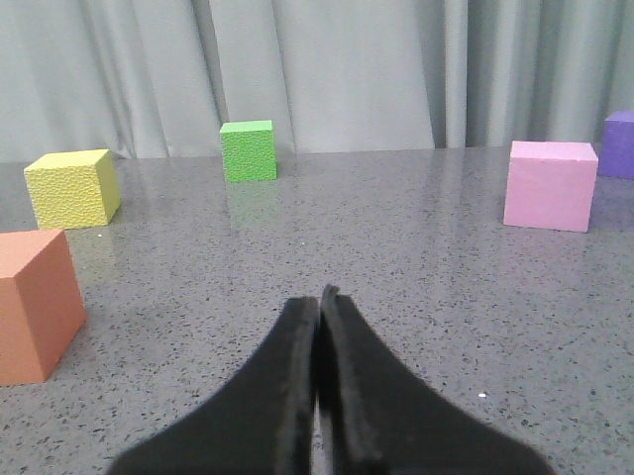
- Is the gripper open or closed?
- It looks closed.
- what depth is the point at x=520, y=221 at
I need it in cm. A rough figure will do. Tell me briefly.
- Somewhere near 41 centimeters.
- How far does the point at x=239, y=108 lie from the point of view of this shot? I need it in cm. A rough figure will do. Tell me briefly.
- 67 centimeters, roughly.
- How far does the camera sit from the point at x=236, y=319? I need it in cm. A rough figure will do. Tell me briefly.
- It's roughly 30 centimeters from the lens.
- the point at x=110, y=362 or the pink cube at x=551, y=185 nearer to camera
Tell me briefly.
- I'd say the point at x=110, y=362.
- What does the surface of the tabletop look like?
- It is grey with a fine, dark and light speckled pattern.
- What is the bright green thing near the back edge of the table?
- It is a plain green block shaped like a cube.
